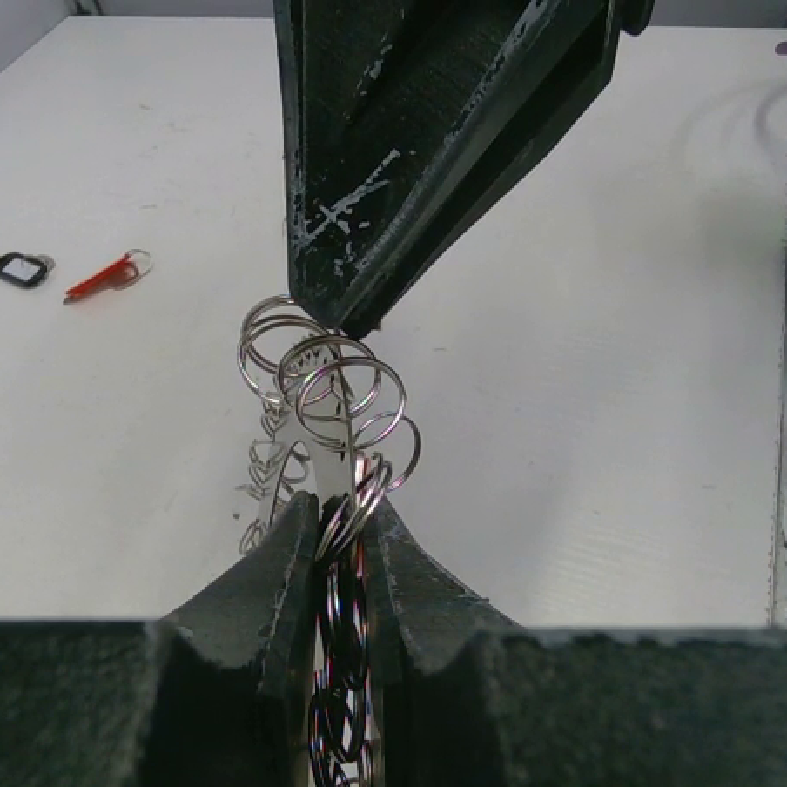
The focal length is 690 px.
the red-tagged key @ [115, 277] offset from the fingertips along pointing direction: 28.0 centimetres
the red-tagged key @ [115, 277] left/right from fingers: left 15.7 centimetres
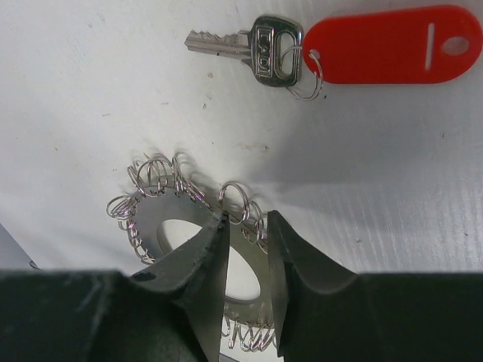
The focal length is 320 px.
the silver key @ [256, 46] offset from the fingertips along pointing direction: 3.1 centimetres
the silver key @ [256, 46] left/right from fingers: right 0.3 centimetres
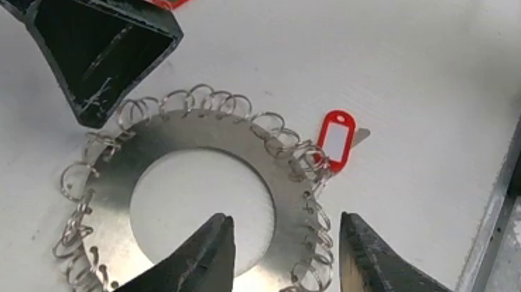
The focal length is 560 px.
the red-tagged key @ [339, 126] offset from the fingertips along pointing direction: 17.9 centimetres
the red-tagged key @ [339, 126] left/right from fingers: right 3.2 centimetres
